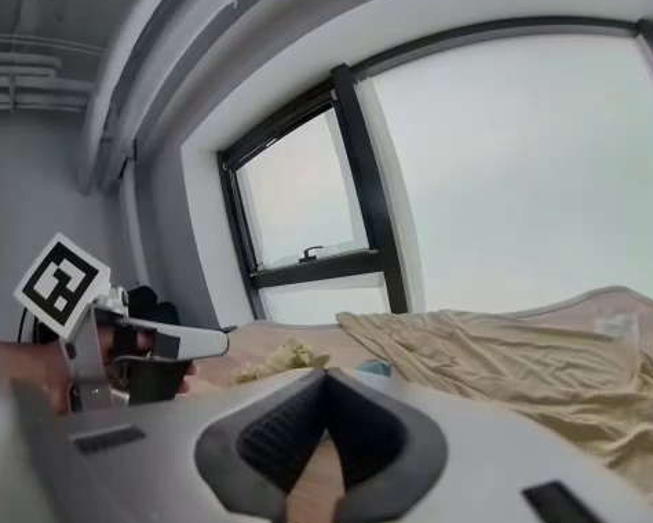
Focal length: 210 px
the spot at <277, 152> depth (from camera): 109.1 cm
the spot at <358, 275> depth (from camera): 98.8 cm
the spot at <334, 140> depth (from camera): 93.2 cm
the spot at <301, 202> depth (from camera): 110.1 cm
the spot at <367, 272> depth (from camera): 93.0 cm
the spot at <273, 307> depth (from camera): 131.8 cm
